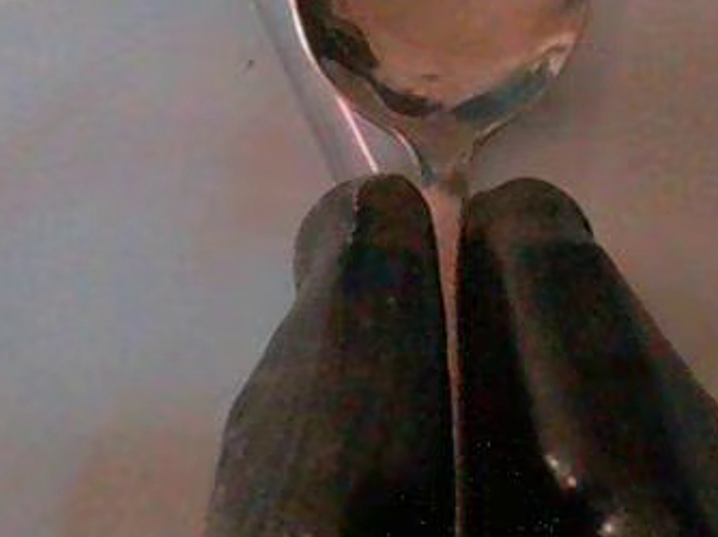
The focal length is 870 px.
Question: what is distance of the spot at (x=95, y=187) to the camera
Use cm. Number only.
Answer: 11.1

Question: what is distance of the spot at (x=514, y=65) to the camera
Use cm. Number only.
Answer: 11.6

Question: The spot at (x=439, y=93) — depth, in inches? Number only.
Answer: 4.5

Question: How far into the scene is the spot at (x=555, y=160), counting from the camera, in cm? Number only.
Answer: 11.1

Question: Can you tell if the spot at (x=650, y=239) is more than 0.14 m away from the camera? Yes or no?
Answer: no

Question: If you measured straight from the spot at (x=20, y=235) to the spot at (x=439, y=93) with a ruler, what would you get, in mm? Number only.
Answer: 57

